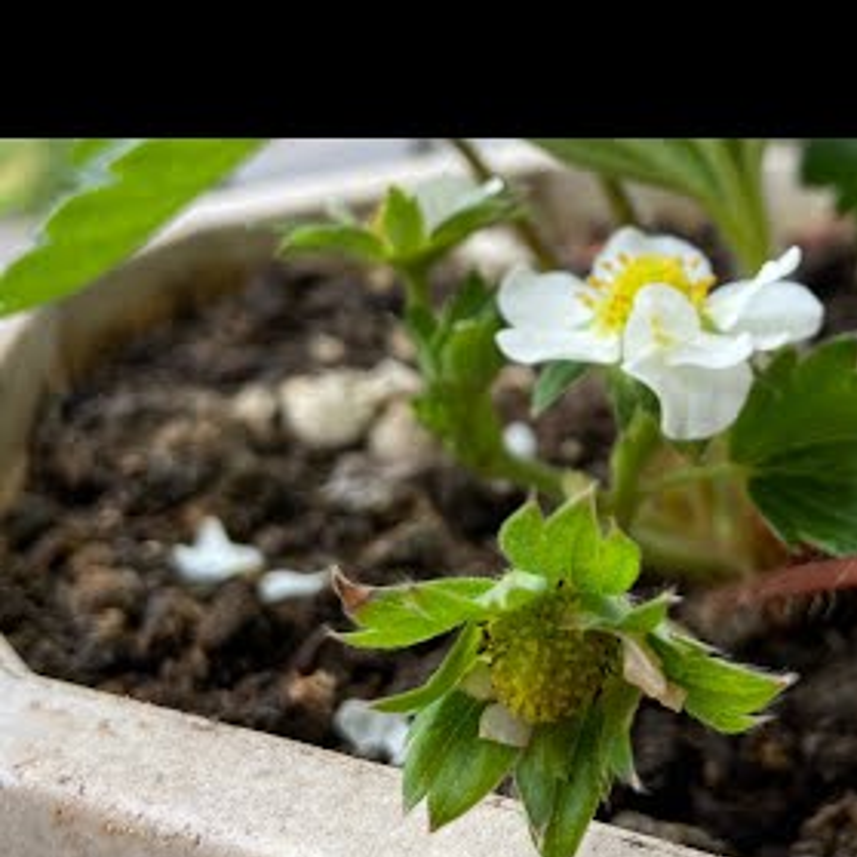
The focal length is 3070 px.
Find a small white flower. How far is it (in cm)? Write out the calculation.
Location: (661, 324)
Edges: (499, 305), (812, 336)
Apparent size = √((812 − 499)² + (336 − 305)²) = 315 px
Actual size ≈ 2.4 cm
Depth = focal length × actual size / apparent size = 3070 × 2.4 / 315 = 23.4 cm
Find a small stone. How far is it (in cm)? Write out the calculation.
Location: (342, 403)
Edges: (287, 422), (416, 376)
Apparent size = √((416 − 287)² + (422 − 376)²) = 137 px
Actual size ≈ 1.3 cm
Depth = focal length × actual size / apparent size = 3070 × 1.3 / 137 = 29.1 cm
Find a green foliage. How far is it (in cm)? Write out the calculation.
Location: (536, 677)
Edges: (379, 704), (784, 677)
Apparent size = √((784 − 379)² + (704 − 677)²) = 406 px
Actual size ≈ 2.7 cm
Depth = focal length × actual size / apparent size = 3070 × 2.7 / 406 = 20.4 cm
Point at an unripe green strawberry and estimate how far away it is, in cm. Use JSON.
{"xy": [545, 661], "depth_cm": 20.4}
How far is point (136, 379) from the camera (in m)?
0.292
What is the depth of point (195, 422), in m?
0.281
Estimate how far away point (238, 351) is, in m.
0.299
